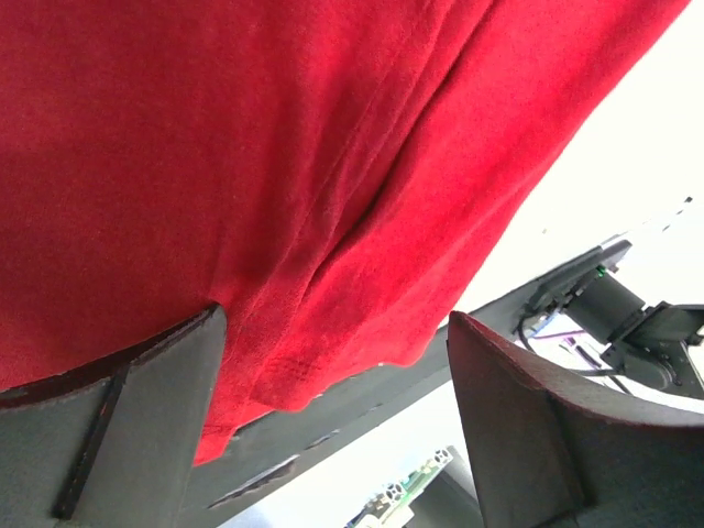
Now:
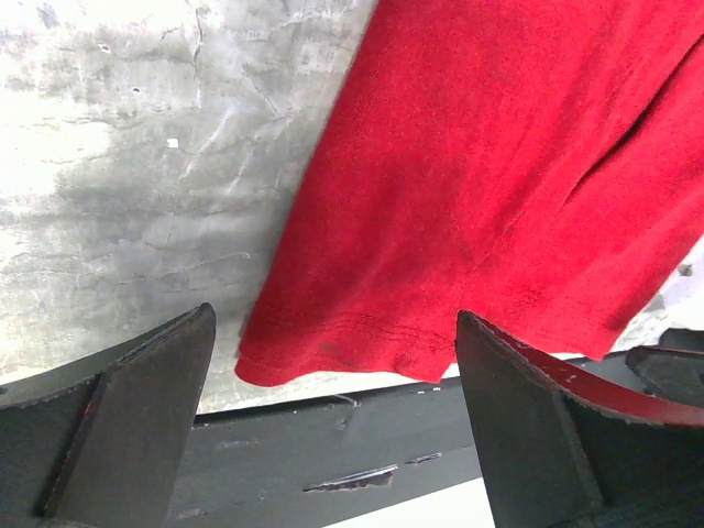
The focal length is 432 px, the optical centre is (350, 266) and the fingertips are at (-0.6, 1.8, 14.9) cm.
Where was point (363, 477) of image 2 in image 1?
[266, 475]
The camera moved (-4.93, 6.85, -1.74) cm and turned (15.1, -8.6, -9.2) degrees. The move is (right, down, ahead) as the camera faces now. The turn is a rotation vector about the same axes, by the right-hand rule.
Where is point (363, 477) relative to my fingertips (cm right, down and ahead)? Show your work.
Match in image 1: (266, 475)
Lens distortion: small
With the camera's turn undone = (266, 475) rotated by (-15.1, 8.6, 9.2) degrees = (276, 617)
Disparity in y = 617 - 477 = 140 px
Pixels from centre = 617 - 266 = 351 px
Depth = (focal length * move down - pixels from centre * move ahead) / disparity = (432 * 6.85 - 351 * (-1.74)) / 140 = (2959.2 - (-610.74)) / 140 = 3569.94 / 140 = 25.5 cm
Right of the camera = (x - centre x) * depth / focal length = (363 - 350) * 25.5 / 432 = 0.8 cm
Down from the camera = (y - centre y) * depth / focal length = (477 - 266) * 25.5 / 432 = 12.5 cm
From the fingertips = (right, down, depth) - fingertips = (0.8, 12.5, 25.5) - (-0.6, 1.8, 14.9) = (1.4, 10.7, 10.6) cm
Between the fingers? no
